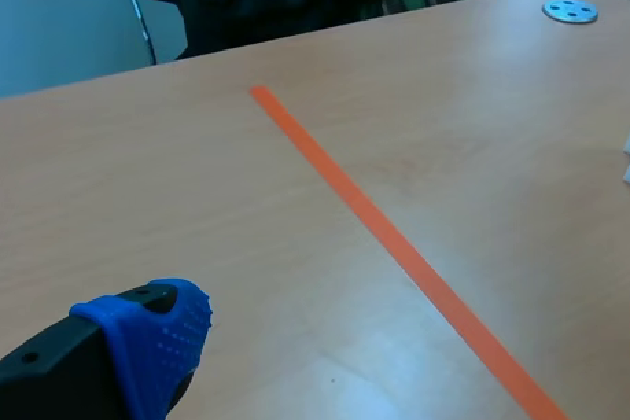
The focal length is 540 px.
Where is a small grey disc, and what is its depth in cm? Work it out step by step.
Pixel: (566, 10)
Endpoints: (542, 10), (597, 10)
Apparent size = 597 − 542 = 55 px
Physical size ≈ 7.4 cm
Distance from the camera = focal length × physical size ÷ apparent size = 540 × 7.4 ÷ 55 = 72.7 cm
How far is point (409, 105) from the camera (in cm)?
53.4
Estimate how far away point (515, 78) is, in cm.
57.7
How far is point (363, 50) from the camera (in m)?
0.603
